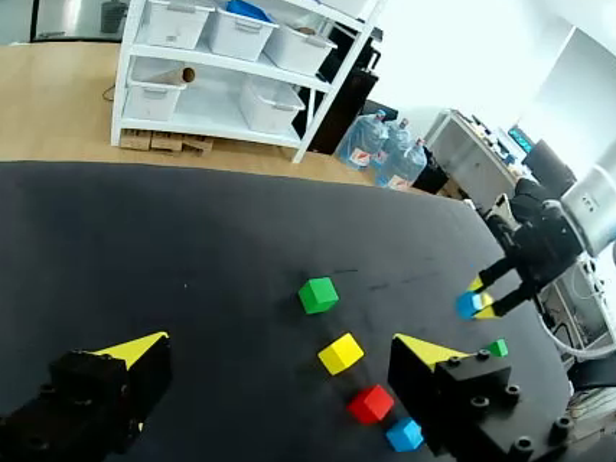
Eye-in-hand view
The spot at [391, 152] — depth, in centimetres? That's 206.1 centimetres.
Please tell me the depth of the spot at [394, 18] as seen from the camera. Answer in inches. Around 68.5 inches.
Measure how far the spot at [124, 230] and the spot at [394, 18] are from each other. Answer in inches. Roughly 89.4 inches.
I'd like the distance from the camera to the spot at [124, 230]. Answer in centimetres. 29.0 centimetres from the camera.
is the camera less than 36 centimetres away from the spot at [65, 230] Yes
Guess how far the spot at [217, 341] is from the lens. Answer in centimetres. It's about 26.8 centimetres away.
